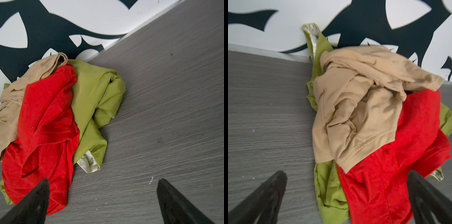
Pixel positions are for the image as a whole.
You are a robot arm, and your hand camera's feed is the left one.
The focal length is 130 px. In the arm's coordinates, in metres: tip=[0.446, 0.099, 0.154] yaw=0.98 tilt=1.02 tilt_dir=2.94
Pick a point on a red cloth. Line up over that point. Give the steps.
Red cloth: at (45, 136)
Where the gripper would land: (147, 180)
Error right in the image ≈ -0.150 m
Error up in the image ≈ 0.068 m
Image right, in the arm's axes = (cos(yaw), sin(yaw)) = (cos(0.98), sin(0.98)) = (0.557, 0.830)
Image up, in the arm's axes = (-sin(yaw), cos(yaw)) = (-0.830, 0.557)
Move = error right × image right + error up × image up = -0.150 × (0.557, 0.830) + 0.068 × (-0.830, 0.557) = (-0.140, -0.087) m
New position = tip + move = (0.446, 0.099) + (-0.140, -0.087) = (0.306, 0.012) m
Distance to move = √((-0.140)² + (-0.087)²) = 0.165 m
Lined up already (within 0.02 m)? 0.165 ≥ 0.02, so no
